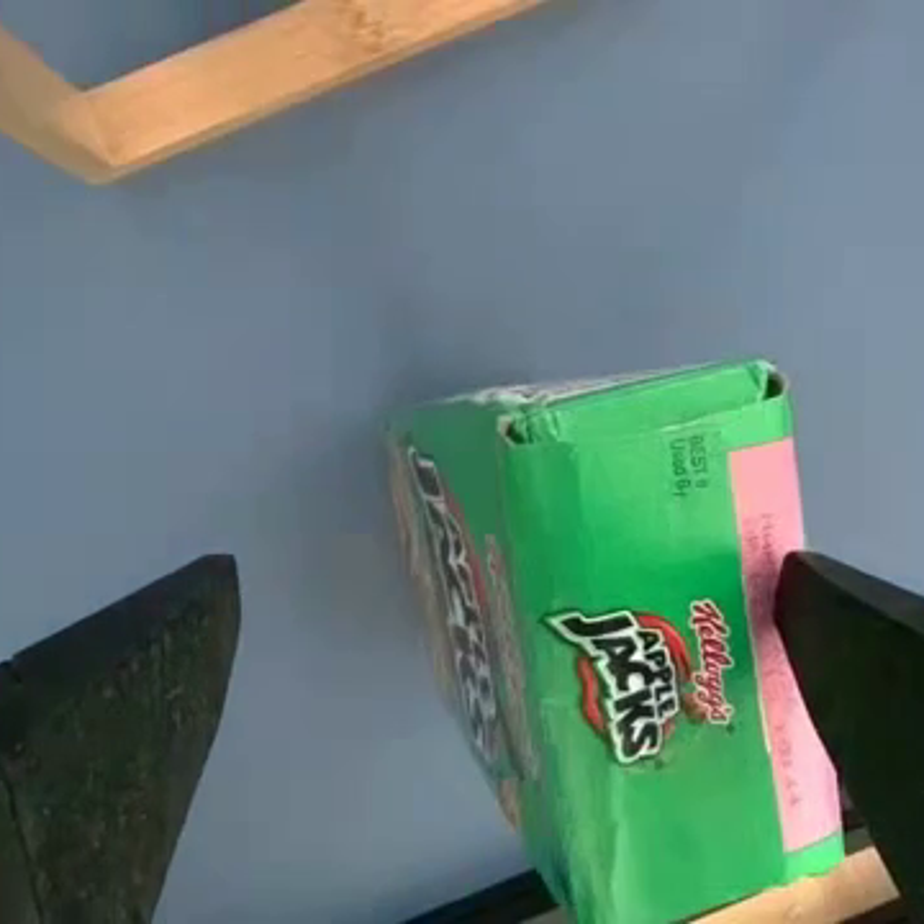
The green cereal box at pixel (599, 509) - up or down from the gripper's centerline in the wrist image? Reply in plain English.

Judging by the wrist camera, the tool tip reaches alignment with the green cereal box by moving up.

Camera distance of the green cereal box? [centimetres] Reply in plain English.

In camera coordinates, the green cereal box has a depth of 10.4 cm.

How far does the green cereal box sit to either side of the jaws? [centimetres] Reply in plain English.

Measured left/right from the fingertips, the green cereal box sits 0.8 cm right.

